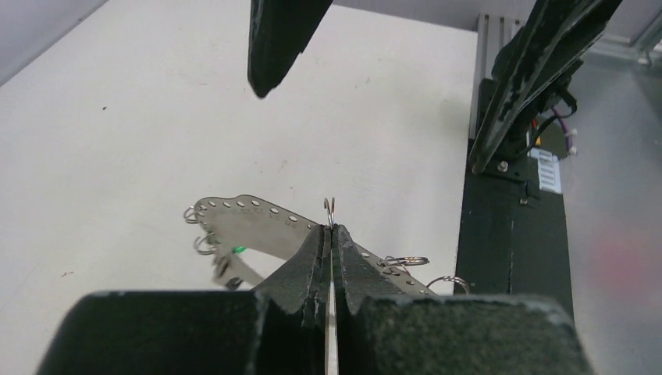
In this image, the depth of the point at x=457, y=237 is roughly 40.1 cm.
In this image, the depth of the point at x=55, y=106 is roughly 49.0 cm.
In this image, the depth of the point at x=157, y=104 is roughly 49.9 cm.
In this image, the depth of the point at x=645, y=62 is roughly 59.5 cm.
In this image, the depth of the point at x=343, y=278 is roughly 8.7 cm.
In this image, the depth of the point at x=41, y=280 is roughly 35.5 cm.
